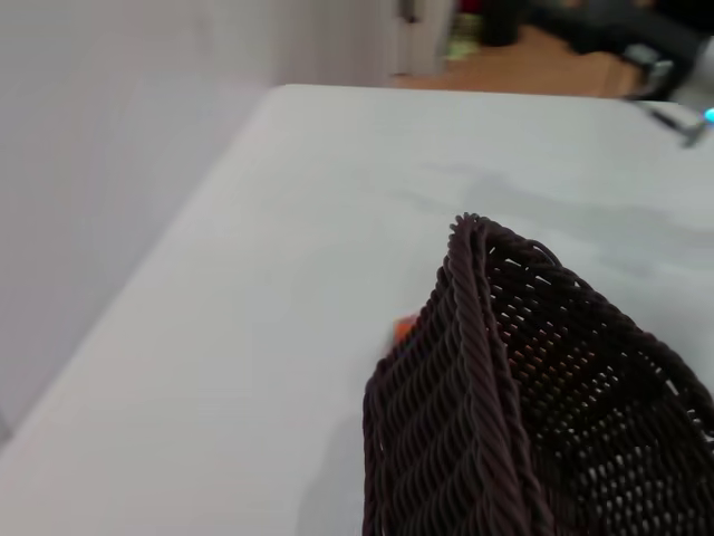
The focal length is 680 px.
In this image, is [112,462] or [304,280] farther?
[304,280]

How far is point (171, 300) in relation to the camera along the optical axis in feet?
2.20

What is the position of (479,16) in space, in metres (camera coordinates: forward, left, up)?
(2.989, -0.565, 1.113)

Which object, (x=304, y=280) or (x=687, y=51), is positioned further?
(x=304, y=280)

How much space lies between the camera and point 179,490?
51.1cm

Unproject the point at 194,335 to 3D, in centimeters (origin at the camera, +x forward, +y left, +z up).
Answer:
(63.2, 14.4, -6.0)

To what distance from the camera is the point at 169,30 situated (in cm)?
67.3

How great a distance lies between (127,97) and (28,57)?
0.14 metres

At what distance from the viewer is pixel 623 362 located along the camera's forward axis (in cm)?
46.1

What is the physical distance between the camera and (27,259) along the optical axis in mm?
545

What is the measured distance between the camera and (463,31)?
306.5 cm

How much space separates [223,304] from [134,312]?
0.09m

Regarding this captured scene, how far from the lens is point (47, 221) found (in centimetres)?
56.0

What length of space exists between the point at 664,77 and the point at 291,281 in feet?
1.25

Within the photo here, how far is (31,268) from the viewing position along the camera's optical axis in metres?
0.55

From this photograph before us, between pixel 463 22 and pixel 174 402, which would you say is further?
pixel 463 22

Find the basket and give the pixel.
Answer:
(481, 379)

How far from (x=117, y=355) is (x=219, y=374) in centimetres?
10.1
